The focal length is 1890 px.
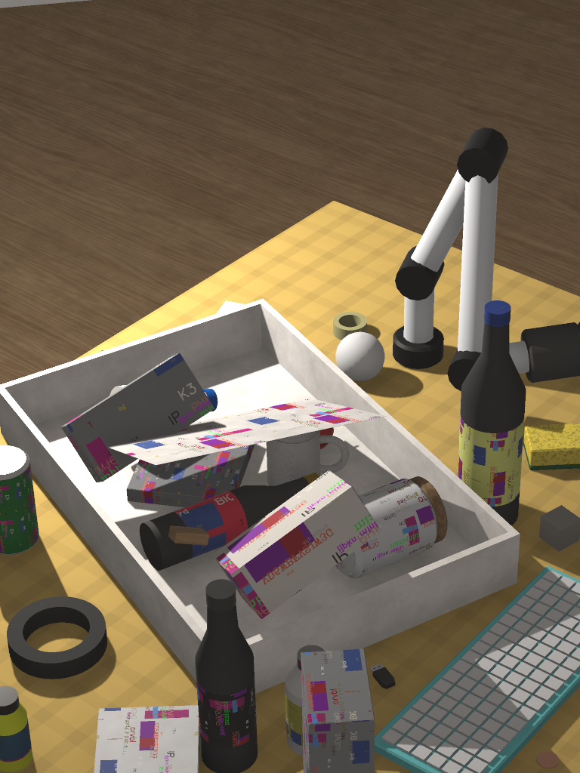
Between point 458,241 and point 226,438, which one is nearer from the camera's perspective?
point 226,438

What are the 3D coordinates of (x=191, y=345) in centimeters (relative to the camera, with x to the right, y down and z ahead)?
(-13.4, -5.6, 257.8)

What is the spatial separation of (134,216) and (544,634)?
247.3 centimetres

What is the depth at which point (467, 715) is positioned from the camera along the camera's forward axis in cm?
203.2

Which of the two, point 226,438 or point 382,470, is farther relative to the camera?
point 382,470

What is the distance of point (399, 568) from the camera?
2.25 meters

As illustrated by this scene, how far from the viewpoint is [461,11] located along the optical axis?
17.497 feet

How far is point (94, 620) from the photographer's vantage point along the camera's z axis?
2.16 meters

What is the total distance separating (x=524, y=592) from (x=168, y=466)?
488 millimetres

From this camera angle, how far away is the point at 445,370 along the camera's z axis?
259.6 centimetres

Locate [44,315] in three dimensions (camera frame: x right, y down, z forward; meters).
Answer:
(-0.529, -0.154, 4.076)

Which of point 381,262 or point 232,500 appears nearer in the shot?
point 232,500

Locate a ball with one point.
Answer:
(360, 356)

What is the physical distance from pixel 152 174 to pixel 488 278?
2271mm

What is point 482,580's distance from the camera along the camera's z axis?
2195mm

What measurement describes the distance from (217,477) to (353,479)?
0.569 feet

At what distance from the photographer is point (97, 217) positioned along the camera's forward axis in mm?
4417

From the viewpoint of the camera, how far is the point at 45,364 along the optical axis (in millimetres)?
3921
